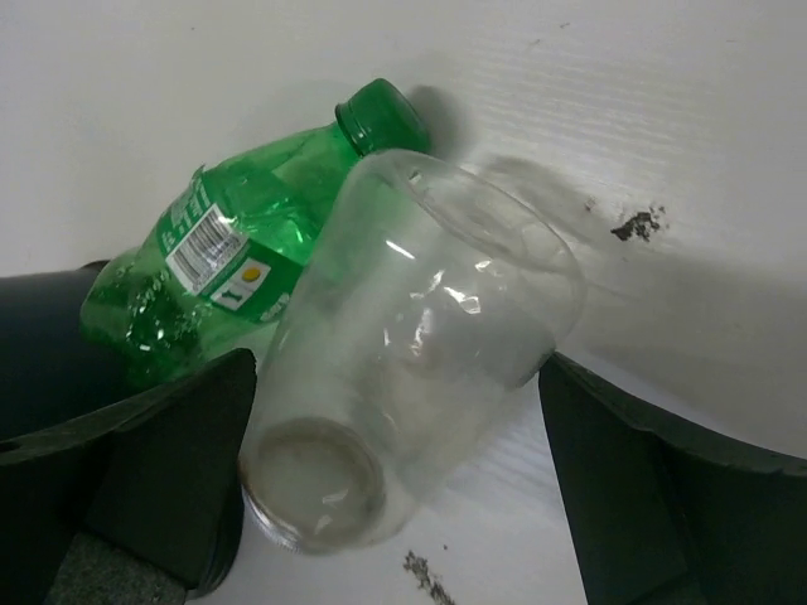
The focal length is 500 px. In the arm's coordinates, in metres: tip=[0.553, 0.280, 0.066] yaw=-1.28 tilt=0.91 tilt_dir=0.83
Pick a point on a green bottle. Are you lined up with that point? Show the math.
Green bottle: at (214, 271)
Going straight down, the gripper lands at: (461, 339)
Error right in the image ≈ -0.062 m
Error up in the image ≈ 0.026 m
Image right, in the arm's axes = (cos(yaw), sin(yaw)) = (cos(-1.28), sin(-1.28)) = (0.287, -0.958)
Image up, in the arm's axes = (-sin(yaw), cos(yaw)) = (0.958, 0.287)
Move = error right × image right + error up × image up = -0.062 × (0.287, -0.958) + 0.026 × (0.958, 0.287) = (0.007, 0.067) m
Target = tip + move = (0.553, 0.280) + (0.007, 0.067) = (0.560, 0.347) m
Length of the move = √(0.007² + 0.067²) = 0.067 m
Lined up (within 0.02 m)? 0.067 ≥ 0.02, so no
